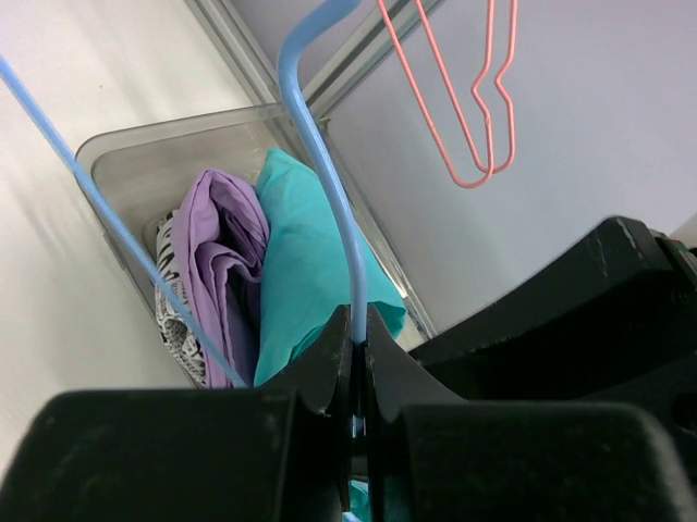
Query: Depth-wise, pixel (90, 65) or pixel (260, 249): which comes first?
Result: Pixel (260, 249) is nearer the lens.
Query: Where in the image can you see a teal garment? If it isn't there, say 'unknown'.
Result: (306, 250)
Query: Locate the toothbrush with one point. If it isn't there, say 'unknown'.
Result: unknown
